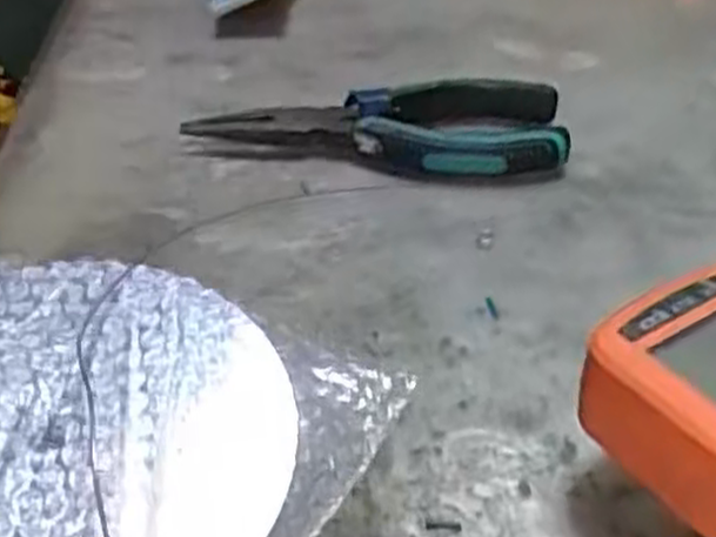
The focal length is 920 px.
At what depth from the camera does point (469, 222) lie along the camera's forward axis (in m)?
0.370

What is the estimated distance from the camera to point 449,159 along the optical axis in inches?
15.17

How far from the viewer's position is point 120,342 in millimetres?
243

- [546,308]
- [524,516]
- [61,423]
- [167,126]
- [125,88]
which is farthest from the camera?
[125,88]

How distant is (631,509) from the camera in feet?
0.882

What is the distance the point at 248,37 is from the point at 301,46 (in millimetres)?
29

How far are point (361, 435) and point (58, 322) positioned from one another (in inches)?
3.40

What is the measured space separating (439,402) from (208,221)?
12.2 centimetres

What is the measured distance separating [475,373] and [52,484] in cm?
14.4

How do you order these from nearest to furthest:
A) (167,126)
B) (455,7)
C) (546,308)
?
1. (546,308)
2. (167,126)
3. (455,7)

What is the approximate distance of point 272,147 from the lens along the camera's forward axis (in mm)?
391

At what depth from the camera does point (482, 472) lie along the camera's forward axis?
276 millimetres

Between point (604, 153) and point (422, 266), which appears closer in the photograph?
point (422, 266)

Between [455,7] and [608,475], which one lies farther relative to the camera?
[455,7]

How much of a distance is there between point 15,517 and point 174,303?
0.224ft

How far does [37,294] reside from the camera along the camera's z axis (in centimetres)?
25.4

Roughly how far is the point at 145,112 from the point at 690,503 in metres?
0.276

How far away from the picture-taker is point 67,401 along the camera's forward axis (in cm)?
22.9

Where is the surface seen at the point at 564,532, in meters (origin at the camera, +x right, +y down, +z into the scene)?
(0.059, 0.075, 0.261)

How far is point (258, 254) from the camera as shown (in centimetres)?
34.8

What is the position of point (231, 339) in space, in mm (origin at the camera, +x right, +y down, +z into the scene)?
(-33, 19, 245)

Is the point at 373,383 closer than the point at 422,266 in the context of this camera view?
Yes

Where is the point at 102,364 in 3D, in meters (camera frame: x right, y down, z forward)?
(-0.065, 0.025, 0.238)
